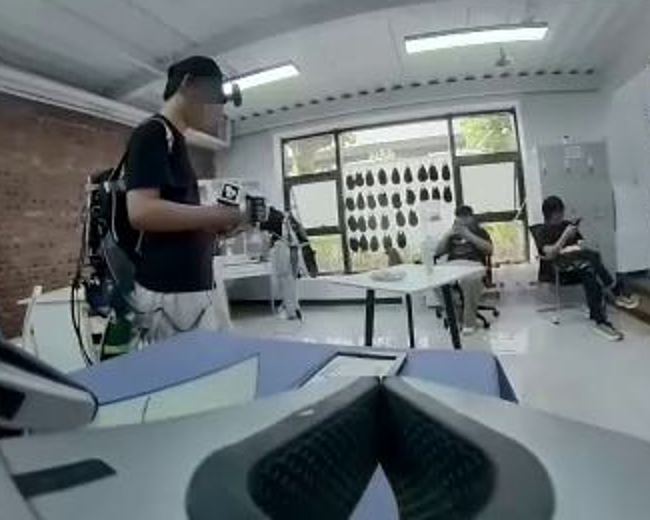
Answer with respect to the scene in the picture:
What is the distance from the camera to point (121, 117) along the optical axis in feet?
10.381

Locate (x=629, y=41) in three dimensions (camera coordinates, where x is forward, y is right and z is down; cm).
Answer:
(172.4, 320.2, -234.6)

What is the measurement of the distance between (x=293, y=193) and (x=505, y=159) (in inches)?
128.71

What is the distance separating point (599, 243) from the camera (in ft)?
8.593

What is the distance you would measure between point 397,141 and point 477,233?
1964 mm

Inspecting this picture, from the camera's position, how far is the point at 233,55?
8.056ft

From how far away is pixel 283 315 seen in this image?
13.445 feet

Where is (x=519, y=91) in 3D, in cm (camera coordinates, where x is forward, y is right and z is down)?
(300.6, 244.8, -217.6)

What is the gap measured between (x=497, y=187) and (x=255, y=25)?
3542 mm

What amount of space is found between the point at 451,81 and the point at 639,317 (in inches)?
139.21

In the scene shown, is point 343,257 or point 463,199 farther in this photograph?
point 343,257

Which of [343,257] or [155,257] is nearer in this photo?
[155,257]

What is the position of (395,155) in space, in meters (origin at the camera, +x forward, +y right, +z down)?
(4.127, 0.991, -1.527)

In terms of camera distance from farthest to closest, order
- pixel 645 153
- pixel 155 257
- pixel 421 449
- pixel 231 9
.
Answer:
pixel 645 153 > pixel 231 9 > pixel 155 257 > pixel 421 449

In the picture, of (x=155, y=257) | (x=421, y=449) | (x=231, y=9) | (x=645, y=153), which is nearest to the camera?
(x=421, y=449)

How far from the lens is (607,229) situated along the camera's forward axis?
8.404 ft

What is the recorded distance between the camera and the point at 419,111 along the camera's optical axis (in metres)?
3.779

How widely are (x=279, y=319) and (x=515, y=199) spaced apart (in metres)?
3.594

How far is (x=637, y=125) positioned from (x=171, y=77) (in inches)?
200.82

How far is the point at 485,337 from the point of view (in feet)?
8.011

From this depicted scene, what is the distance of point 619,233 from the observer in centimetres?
250.6

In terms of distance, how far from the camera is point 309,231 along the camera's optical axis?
4.795 m

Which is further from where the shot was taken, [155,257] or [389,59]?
[389,59]
